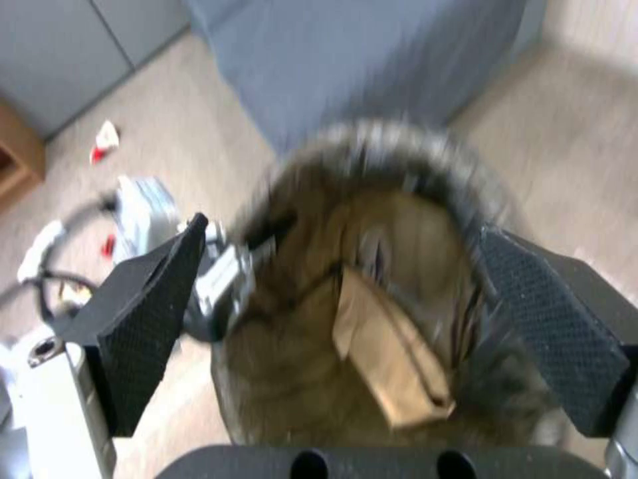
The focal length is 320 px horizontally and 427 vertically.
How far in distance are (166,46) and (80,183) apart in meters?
0.700

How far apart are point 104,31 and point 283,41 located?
129.1cm

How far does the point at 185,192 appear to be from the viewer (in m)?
1.165

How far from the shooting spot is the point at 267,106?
28.23 inches

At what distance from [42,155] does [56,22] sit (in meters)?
0.483

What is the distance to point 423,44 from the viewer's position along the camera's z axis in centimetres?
65.7

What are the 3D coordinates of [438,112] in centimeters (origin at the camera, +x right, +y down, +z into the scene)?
(26.7, -22.0, 74.0)

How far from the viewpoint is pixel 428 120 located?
0.734 meters

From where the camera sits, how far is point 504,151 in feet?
2.673

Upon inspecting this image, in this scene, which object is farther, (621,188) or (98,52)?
(98,52)

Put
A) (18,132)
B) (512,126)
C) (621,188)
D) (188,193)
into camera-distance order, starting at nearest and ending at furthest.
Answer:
(621,188) → (512,126) → (188,193) → (18,132)

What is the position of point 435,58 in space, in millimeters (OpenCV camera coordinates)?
(236, -283, 667)

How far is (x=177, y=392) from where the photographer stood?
31.70 inches

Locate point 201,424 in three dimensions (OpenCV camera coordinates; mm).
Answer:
(-278, 317, 749)

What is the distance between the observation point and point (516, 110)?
85.9 cm

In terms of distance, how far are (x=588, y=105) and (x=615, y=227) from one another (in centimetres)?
27.6

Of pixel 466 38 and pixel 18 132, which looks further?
pixel 18 132

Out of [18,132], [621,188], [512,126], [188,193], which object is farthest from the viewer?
[18,132]

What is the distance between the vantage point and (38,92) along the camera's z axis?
1.553m

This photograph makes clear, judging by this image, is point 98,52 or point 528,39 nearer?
point 528,39

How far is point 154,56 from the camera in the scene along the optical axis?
1.726 meters

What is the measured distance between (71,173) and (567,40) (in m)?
1.976

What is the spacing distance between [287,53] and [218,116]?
63.1 cm
